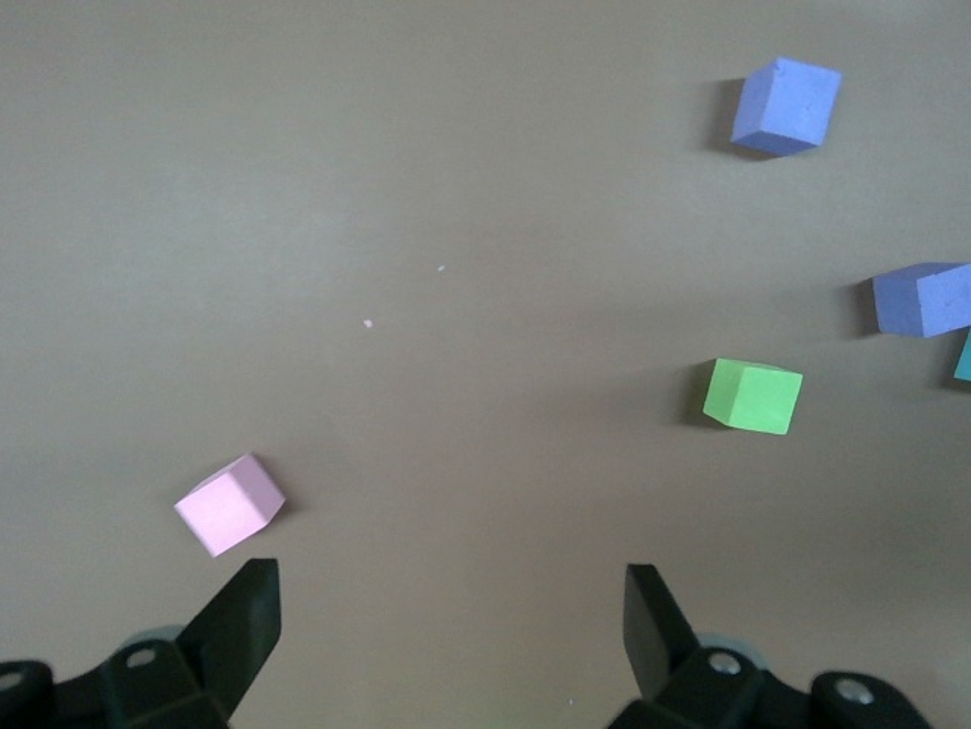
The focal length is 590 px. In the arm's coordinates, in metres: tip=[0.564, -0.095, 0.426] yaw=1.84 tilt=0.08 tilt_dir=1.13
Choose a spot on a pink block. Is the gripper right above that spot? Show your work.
Pink block: pixel (237, 500)
Spot straight below the gripper: (454, 374)
Gap right in the picture ≈ -0.204 m
Gap up in the picture ≈ -0.104 m
Picture right, in the arm's axes = (cos(yaw), sin(yaw)) = (cos(1.84), sin(1.84)) = (-0.266, 0.964)
Picture up, in the arm's axes = (-sin(yaw), cos(yaw)) = (-0.964, -0.266)
Move = gap right * picture right + gap up * picture up = -0.204 * (-0.266, 0.964) + (-0.104) * (-0.964, -0.266) = (0.155, -0.169) m
Target = tip + move = (0.564, -0.095) + (0.155, -0.169) = (0.719, -0.264) m
Length of the move = sqrt(0.155^2 + (-0.169)^2) = 0.229 m
Lined up (within 0.02 m)? 0.229 >= 0.02, so no
